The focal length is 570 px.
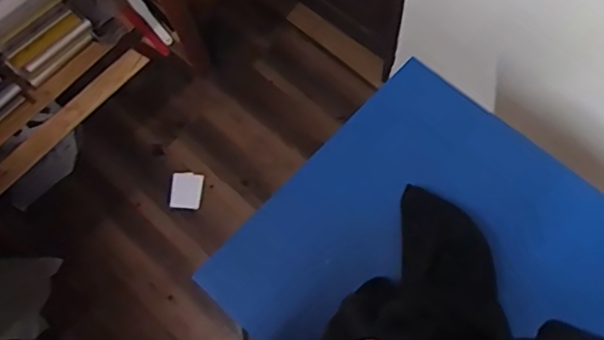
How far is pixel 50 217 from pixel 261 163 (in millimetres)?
640

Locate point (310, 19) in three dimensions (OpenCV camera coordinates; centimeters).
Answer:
(3.0, -52.6, 199.5)

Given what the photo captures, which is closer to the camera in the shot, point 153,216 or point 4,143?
point 4,143

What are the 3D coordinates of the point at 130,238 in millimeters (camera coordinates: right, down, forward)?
(-507, 202, 1678)

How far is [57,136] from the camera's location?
1.51 meters

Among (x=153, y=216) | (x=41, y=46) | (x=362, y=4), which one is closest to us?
(x=41, y=46)

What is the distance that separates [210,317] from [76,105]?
68.6 centimetres

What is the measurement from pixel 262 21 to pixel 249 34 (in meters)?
0.07

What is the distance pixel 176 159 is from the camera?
70.39 inches

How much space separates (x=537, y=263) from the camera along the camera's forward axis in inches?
32.75

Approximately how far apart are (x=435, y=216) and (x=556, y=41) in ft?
1.85

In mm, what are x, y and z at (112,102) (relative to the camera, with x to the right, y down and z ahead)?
(-601, -212, 1801)

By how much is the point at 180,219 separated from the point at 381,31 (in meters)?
0.92

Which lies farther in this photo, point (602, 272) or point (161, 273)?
point (161, 273)

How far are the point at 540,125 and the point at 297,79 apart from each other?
3.265 feet

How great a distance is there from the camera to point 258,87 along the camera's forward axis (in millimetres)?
1821

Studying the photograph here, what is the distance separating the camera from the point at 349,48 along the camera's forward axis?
2.01m

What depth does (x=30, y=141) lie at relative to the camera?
4.981ft

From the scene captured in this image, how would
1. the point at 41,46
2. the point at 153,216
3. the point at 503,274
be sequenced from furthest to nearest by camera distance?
the point at 153,216, the point at 41,46, the point at 503,274

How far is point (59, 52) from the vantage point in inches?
61.64

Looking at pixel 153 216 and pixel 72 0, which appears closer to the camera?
pixel 72 0

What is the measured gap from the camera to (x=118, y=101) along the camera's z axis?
5.944ft

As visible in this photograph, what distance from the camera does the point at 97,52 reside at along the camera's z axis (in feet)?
5.36
